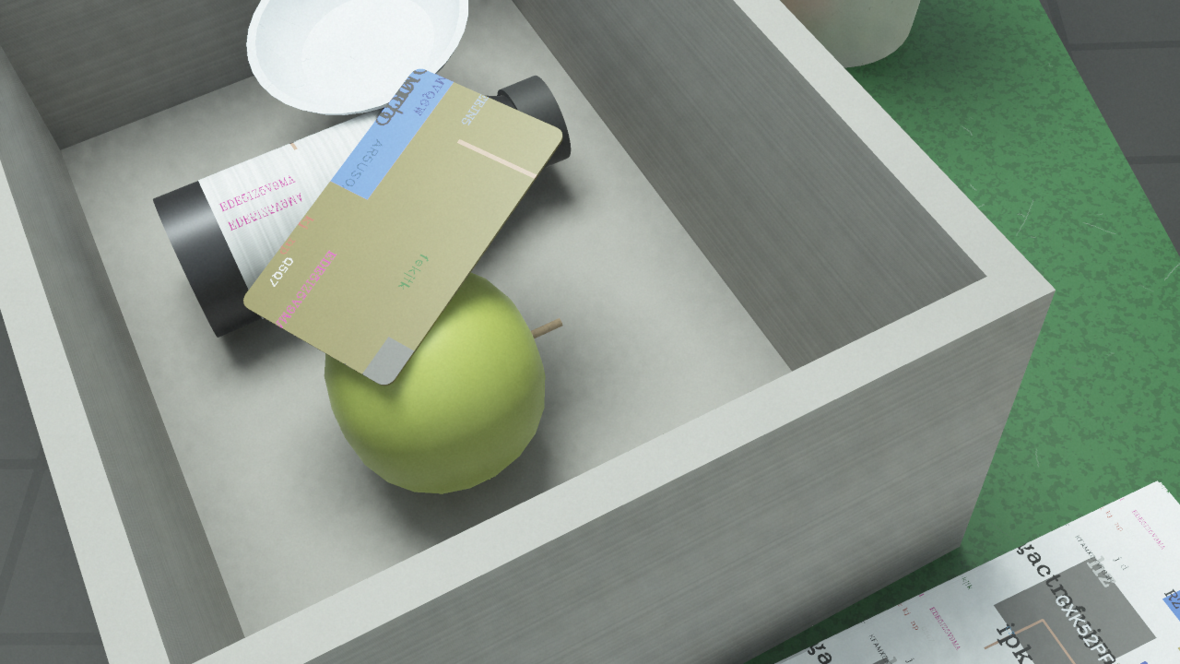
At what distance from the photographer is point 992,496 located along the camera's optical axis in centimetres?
37.7

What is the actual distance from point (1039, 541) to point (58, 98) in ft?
1.184

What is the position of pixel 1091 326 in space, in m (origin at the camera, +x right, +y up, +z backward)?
(0.158, 0.002, -0.409)

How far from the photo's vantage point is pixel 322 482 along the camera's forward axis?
391 mm

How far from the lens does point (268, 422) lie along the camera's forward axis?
0.404 meters

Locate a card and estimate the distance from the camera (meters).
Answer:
(403, 224), 0.355 meters

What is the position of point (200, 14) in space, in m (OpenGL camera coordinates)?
(-0.141, 0.115, -0.467)

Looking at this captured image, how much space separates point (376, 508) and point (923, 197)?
0.613 feet

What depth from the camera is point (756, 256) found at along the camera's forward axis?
39.0 cm

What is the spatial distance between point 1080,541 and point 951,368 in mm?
103

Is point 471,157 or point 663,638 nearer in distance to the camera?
point 663,638

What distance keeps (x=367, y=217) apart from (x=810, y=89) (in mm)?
127

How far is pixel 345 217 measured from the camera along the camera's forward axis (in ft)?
1.180

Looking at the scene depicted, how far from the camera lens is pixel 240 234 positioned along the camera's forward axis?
39.3 centimetres

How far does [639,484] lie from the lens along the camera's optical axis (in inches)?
9.86

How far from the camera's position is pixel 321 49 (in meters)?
0.442

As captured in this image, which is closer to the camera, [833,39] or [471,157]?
[471,157]

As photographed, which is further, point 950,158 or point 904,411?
point 950,158
